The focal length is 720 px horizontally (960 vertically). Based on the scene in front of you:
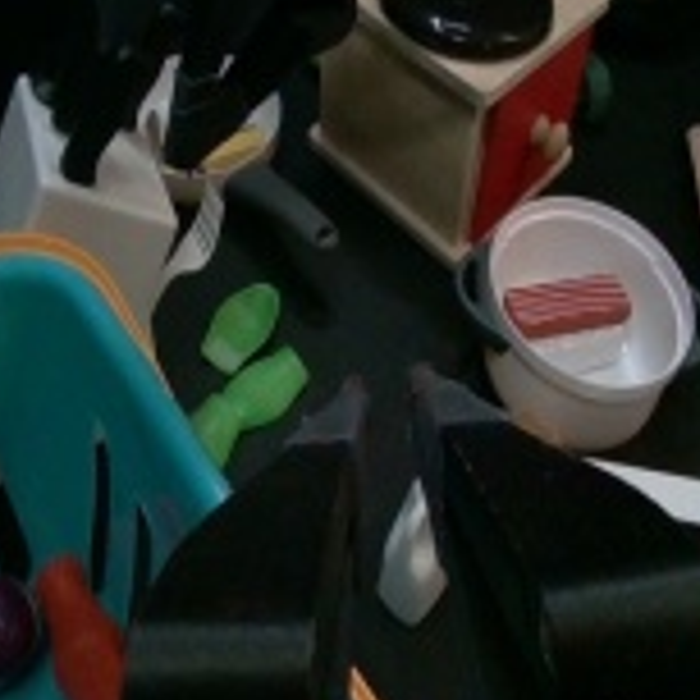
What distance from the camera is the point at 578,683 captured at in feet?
0.234

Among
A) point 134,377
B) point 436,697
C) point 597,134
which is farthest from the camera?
point 597,134

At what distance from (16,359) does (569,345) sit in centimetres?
27.2

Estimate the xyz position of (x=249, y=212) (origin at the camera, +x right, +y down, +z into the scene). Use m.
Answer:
(-0.064, -0.066, 0.456)

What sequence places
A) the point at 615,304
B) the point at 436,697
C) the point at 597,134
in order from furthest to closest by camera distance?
the point at 597,134
the point at 615,304
the point at 436,697

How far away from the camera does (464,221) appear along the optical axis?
0.430 metres

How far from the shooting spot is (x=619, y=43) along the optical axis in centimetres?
57.3

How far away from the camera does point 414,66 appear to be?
0.407 meters

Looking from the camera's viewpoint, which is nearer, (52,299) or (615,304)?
(52,299)

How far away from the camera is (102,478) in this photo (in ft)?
0.950

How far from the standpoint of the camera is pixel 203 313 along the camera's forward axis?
0.413 metres

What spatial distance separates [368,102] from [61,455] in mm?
246

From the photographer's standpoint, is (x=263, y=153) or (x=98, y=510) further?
(x=263, y=153)

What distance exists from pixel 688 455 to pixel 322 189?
9.88 inches

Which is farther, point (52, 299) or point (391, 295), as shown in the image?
point (391, 295)

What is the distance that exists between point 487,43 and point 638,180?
17.0cm

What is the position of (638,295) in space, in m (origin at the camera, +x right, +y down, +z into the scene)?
(0.162, -0.023, 0.396)

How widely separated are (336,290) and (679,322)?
19.1 cm

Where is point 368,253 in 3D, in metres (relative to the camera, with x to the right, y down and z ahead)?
(0.012, -0.045, 0.445)

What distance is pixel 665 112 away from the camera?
53.2 centimetres

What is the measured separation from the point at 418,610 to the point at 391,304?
150mm

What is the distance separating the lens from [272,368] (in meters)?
0.391

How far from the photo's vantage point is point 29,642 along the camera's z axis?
29.8cm
